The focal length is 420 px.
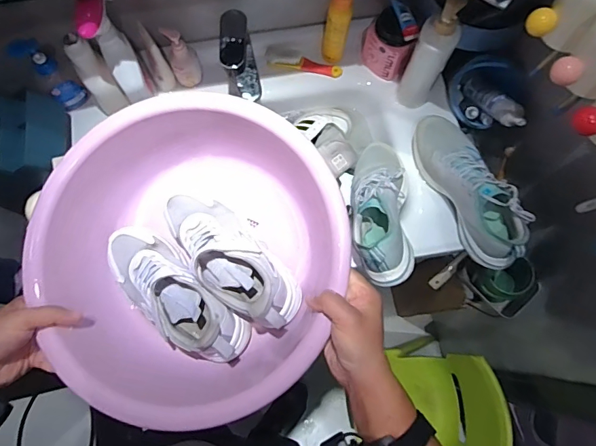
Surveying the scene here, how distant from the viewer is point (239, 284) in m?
0.550

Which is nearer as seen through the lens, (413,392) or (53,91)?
(53,91)

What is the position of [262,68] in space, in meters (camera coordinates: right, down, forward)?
(-0.075, -0.323, 0.853)

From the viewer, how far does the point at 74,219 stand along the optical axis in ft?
1.785

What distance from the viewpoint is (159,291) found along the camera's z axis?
564 mm

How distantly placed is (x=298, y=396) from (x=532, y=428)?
807mm

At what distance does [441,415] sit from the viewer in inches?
46.96

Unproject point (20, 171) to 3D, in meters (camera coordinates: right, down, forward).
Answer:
(-0.474, -0.088, 0.700)

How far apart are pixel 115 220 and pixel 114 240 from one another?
0.133ft

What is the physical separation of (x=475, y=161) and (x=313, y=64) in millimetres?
371

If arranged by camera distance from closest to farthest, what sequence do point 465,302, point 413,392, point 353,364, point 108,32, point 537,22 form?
point 353,364
point 537,22
point 108,32
point 465,302
point 413,392

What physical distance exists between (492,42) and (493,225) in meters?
0.332

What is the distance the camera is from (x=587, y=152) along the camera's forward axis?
680 mm

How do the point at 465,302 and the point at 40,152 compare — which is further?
the point at 465,302

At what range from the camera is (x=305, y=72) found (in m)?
0.849

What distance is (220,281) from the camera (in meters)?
0.558

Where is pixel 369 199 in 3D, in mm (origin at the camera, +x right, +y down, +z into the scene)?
(119, -40, 697)

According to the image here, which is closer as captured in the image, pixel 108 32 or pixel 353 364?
pixel 353 364

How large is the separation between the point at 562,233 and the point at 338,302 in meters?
0.546

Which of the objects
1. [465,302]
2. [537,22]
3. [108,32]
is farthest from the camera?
[465,302]

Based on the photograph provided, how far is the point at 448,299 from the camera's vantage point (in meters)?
1.011

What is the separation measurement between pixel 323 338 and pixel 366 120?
561mm

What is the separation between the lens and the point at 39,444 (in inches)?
22.59
